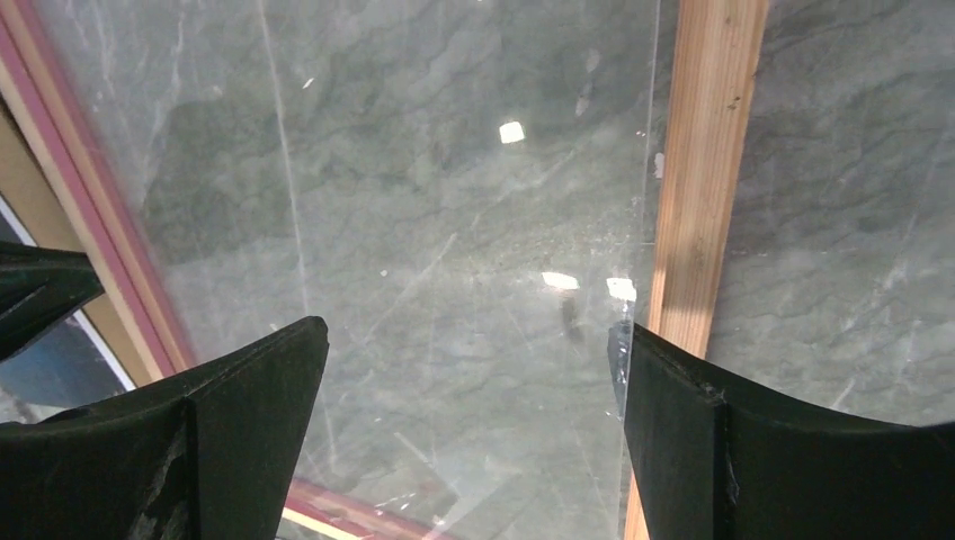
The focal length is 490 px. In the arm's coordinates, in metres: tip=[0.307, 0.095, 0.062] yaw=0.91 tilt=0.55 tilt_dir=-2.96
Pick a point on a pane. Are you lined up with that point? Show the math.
Pane: pixel (376, 152)
Where the gripper would land: (529, 255)
Offset right in the image ≈ -0.066 m
Offset up in the image ≈ 0.034 m
Image right, in the arm's axes = (cos(yaw), sin(yaw)) = (cos(0.91), sin(0.91)) = (0.614, 0.790)
Image up, in the arm's axes = (-sin(yaw), cos(yaw)) = (-0.790, 0.614)
Move = offset right · image right + offset up · image up = -0.066 · (0.614, 0.790) + 0.034 · (-0.790, 0.614) = (-0.067, -0.031) m
Target = tip + move = (0.307, 0.095) + (-0.067, -0.031) = (0.240, 0.064) m
Length of the move = √((-0.067)² + (-0.031)²) = 0.074 m
Lined up (within 0.02 m)? 0.074 ≥ 0.02, so no
